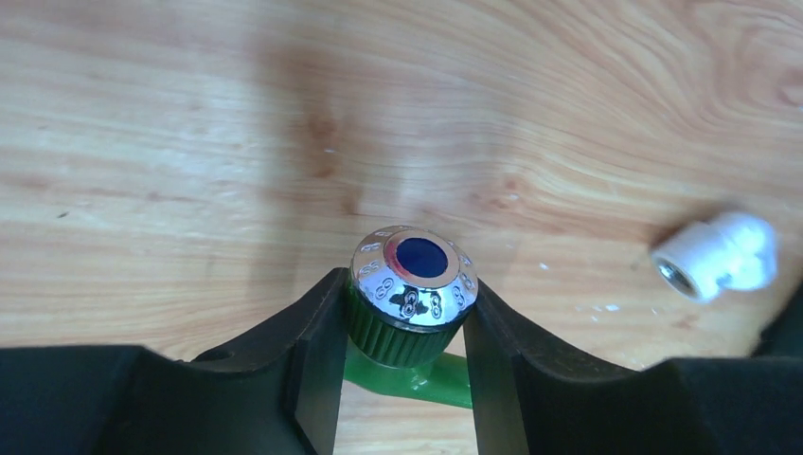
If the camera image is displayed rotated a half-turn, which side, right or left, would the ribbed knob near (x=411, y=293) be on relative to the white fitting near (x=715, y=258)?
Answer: right
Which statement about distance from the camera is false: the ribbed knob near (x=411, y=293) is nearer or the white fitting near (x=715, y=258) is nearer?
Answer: the white fitting is nearer
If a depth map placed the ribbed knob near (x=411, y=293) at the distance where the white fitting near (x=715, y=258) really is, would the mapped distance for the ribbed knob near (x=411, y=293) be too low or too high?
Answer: too high
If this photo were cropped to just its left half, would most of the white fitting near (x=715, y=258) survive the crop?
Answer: no
